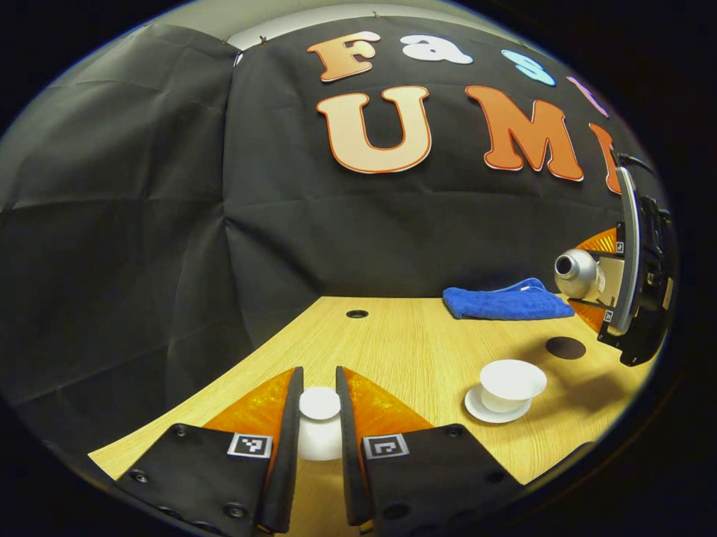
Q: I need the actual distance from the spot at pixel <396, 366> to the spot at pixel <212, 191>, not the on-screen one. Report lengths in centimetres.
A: 67.0
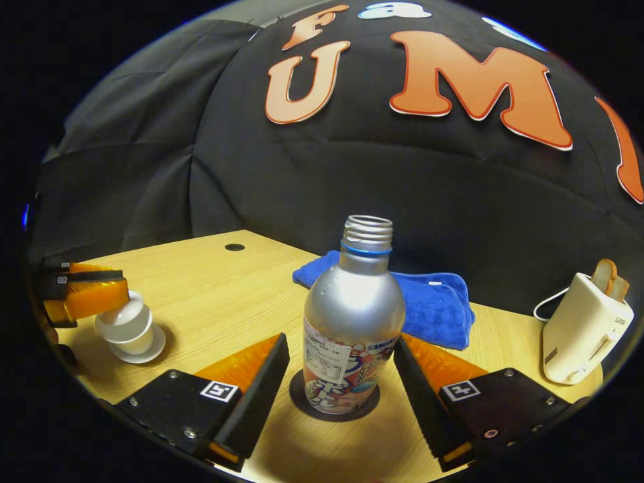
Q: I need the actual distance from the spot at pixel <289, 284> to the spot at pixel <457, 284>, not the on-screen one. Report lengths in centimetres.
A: 33.4
